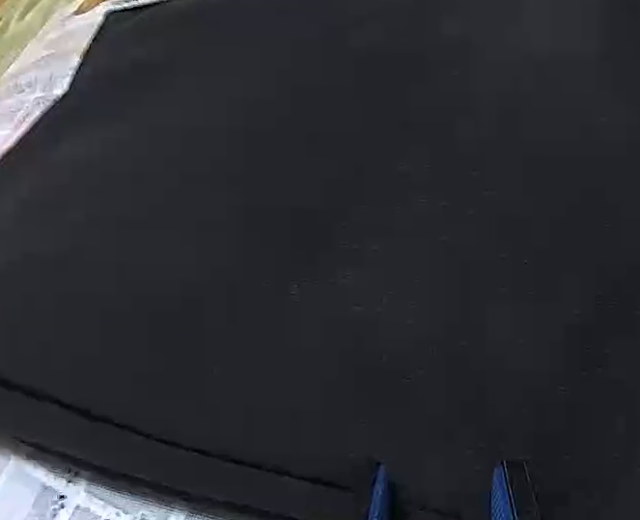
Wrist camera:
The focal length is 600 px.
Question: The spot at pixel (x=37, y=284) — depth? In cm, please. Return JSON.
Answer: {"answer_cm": 18.9}

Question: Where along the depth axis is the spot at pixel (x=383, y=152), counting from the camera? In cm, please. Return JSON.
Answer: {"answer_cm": 16.8}

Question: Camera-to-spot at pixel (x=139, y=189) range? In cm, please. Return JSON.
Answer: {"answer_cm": 20.5}

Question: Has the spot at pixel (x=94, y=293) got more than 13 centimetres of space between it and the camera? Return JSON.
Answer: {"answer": true}

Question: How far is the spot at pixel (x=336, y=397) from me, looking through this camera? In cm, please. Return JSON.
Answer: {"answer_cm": 13.2}

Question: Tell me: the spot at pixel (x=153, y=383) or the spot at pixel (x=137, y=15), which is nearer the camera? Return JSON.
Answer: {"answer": "spot at pixel (x=153, y=383)"}

